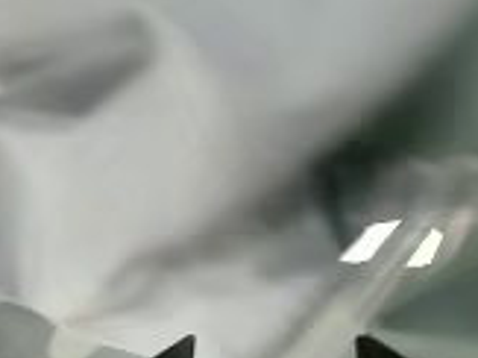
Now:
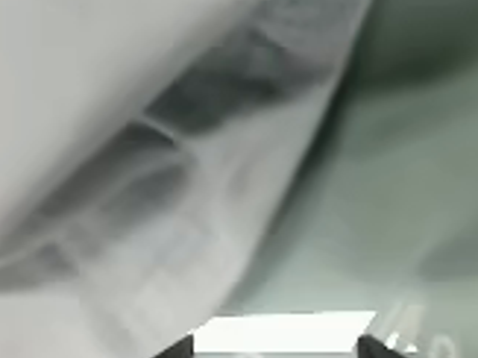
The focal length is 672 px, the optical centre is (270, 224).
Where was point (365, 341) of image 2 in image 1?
on the gripper
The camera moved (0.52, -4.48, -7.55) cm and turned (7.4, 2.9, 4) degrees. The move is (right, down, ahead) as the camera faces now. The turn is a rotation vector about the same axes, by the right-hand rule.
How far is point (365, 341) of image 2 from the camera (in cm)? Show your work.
Same point in image 1: it moves with the camera, so can't triangulate
Depth by eye: about 18.8 cm
